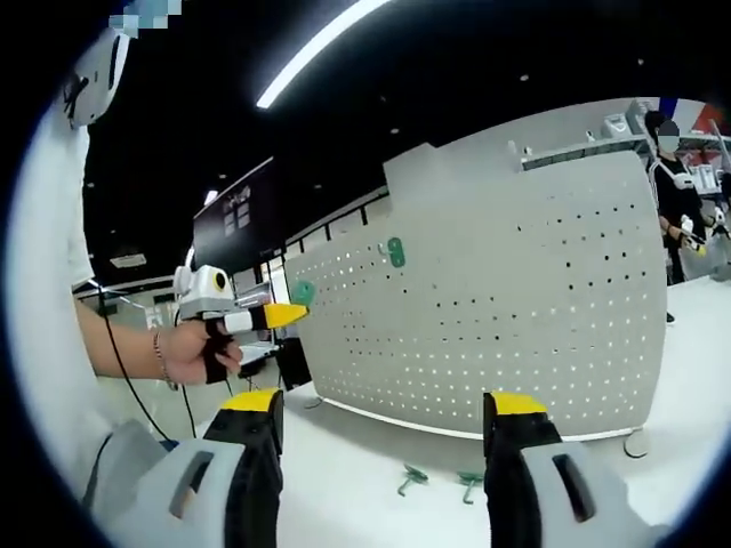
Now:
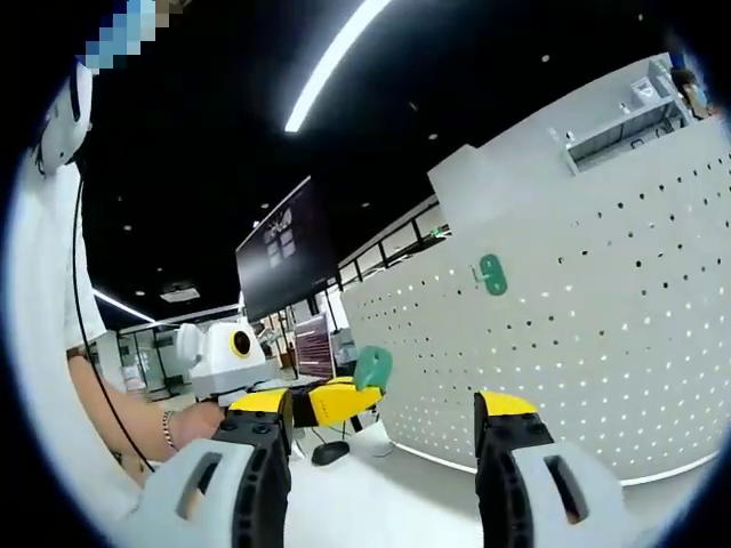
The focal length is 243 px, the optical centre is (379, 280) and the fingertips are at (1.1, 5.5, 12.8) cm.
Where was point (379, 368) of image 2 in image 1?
[306, 294]
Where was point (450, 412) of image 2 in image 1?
[372, 373]
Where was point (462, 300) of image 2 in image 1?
[374, 270]
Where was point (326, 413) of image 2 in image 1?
[272, 318]
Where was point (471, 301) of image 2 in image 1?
[380, 271]
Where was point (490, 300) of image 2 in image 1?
[394, 272]
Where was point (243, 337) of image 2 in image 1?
[221, 277]
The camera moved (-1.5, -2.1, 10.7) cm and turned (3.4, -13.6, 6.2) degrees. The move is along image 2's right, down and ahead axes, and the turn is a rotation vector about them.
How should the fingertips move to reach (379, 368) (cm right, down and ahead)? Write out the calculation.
Match in image 1: (306, 294)
Lens distortion: small
Corrected for the turn = (306, 294) rotated by (-3.4, 13.6, -6.2) degrees = (368, 312)
Parallax in y = 312 - 368 = -56 px
Pixels from centre = 312 - 280 = 32 px
Depth = (focal length * move down - pixels from centre * move ahead) / parallax = (243 * (-2.1) - 32 * 10.7) / (-56) = (-510.3 - 342.4) / (-56) = -852.7 / (-56) = 15.2 cm
Right of the camera ≈ 0.0 cm
Down from the camera ≈ 5.7 cm
From the fingertips = (right, down, depth) - fingertips = (0.0, 5.7, 15.2) - (1.1, 5.5, 12.8) = (-1.1, 0.2, 2.4) cm
Between the fingers? no
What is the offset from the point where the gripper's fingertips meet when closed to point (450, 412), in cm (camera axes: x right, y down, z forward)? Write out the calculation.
Match in image 1: (372, 373)
Lens distortion: too large to triangulate
Estimated depth ≈ 31.8 cm
Right of the camera ≈ 10.8 cm
Down from the camera ≈ 20.1 cm
From the fingertips = (right, down, depth) - fingertips = (10.8, 20.1, 31.8) - (1.1, 5.5, 12.8) = (9.7, 14.6, 19.0) cm
Between the fingers? no
